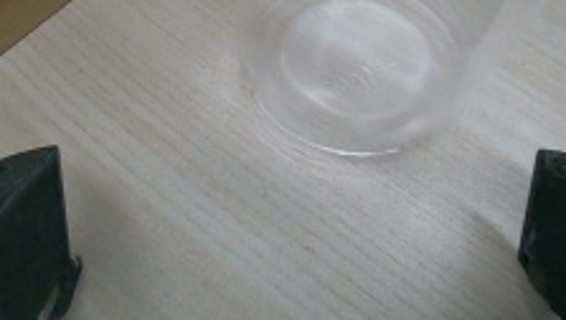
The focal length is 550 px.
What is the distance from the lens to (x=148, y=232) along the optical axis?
0.103m

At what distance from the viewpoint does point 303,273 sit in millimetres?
102

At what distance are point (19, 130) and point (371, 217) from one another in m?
0.074

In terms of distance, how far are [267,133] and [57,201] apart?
0.155 feet

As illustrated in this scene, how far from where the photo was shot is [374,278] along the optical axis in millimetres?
102

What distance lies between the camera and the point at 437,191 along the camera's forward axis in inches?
4.37

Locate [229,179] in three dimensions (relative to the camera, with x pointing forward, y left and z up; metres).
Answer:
(0.109, 0.011, -0.004)

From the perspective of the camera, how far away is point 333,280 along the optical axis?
0.102 meters

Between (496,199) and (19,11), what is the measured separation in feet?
0.349

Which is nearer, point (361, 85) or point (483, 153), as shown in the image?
point (361, 85)

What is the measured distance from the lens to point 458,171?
0.113 metres

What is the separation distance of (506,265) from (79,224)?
0.080 m

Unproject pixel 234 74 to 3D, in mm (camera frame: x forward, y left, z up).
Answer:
(120, 11, 19)

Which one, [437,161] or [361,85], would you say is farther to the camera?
[437,161]

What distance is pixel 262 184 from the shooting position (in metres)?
0.109

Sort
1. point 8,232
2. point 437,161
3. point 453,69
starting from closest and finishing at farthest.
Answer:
point 8,232
point 453,69
point 437,161

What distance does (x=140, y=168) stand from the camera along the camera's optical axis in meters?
0.109

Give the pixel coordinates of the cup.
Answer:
(366,26)
